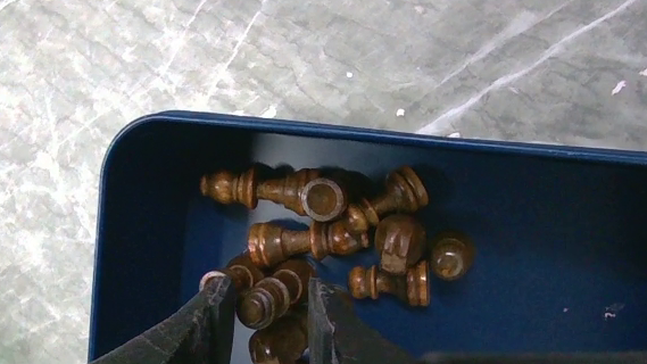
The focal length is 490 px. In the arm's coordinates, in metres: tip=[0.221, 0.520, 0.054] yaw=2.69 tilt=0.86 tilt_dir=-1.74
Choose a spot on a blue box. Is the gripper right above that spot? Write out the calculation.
Blue box: pixel (616, 233)
Going straight down, the gripper lands at: (274, 289)
Offset right in the image ≈ 0.101 m
Offset up in the image ≈ 0.017 m
Image right, in the arm's axes = (cos(yaw), sin(yaw)) = (cos(2.69), sin(2.69)) = (-0.900, 0.436)
Image up, in the arm's axes = (-sin(yaw), cos(yaw)) = (-0.436, -0.900)
Move = offset right · image right + offset up · image up = 0.101 · (-0.900, 0.436) + 0.017 · (-0.436, -0.900) = (-0.098, 0.029) m
New position = tip + move = (0.221, 0.520) + (-0.098, 0.029) = (0.123, 0.549) m
Distance to move = √((-0.098)² + 0.029²) = 0.102 m
Lined up (within 0.02 m)? 0.102 ≥ 0.02, so no
